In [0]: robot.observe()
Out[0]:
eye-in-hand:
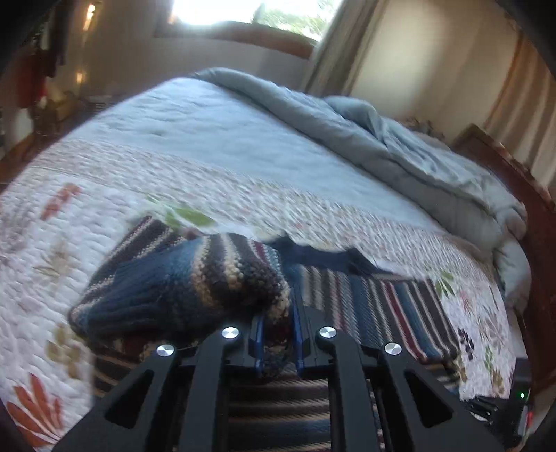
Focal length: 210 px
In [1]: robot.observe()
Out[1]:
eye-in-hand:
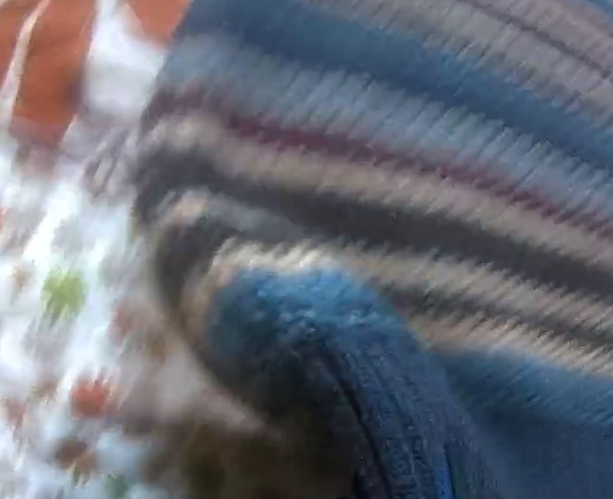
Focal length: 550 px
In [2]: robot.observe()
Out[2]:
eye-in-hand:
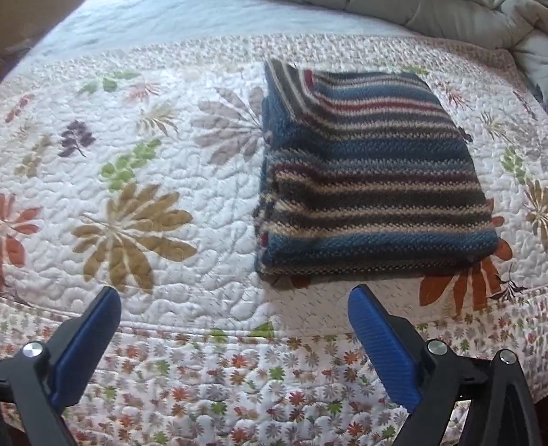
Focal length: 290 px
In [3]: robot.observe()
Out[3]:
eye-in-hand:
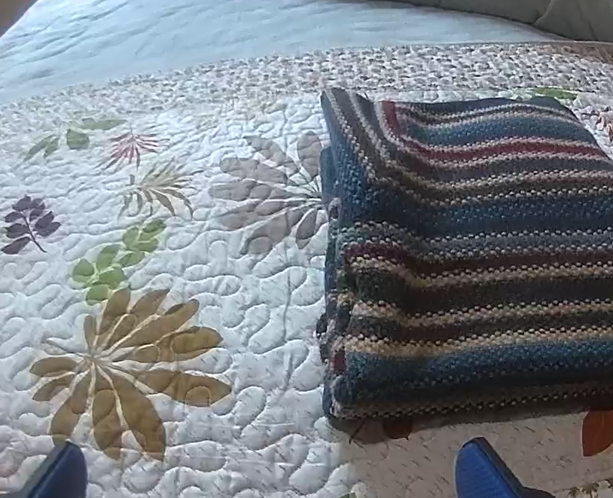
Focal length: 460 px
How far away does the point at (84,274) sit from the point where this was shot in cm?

Looks like 33.9 centimeters.

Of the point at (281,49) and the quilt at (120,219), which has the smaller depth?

Pretty sure it's the quilt at (120,219).

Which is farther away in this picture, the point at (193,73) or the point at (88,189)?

The point at (193,73) lies farther out.

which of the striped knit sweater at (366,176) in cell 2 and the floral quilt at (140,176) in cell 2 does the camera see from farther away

The floral quilt, by depth.

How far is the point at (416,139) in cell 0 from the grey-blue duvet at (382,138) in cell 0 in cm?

About 17.6 centimeters.

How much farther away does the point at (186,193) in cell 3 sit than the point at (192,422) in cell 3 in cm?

by 15.0 centimeters

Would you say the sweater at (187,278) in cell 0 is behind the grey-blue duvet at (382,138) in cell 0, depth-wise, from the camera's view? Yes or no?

No

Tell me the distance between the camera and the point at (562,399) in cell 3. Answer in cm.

Estimated at 25.0 centimeters.

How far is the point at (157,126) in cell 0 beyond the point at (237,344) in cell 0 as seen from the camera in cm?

The point at (157,126) in cell 0 is 37.8 centimeters farther back.

